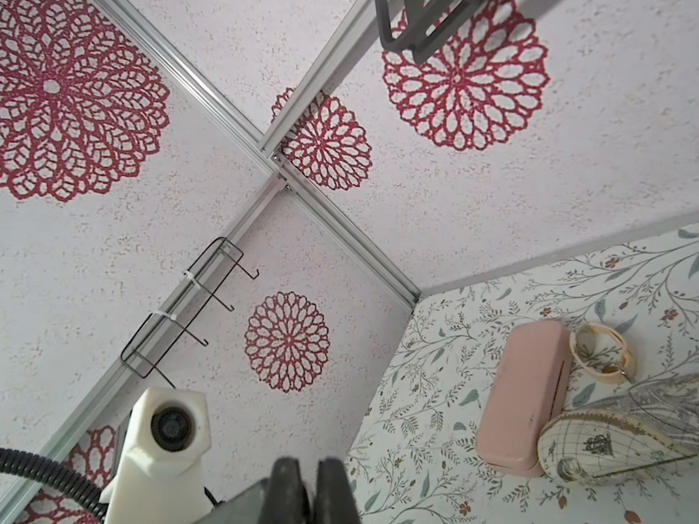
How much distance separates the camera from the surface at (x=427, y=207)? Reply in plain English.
The depth is 74.0 cm.
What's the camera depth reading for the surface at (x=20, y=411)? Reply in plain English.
54.2 cm, roughly.
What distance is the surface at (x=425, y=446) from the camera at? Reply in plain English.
Looks like 58.3 cm.
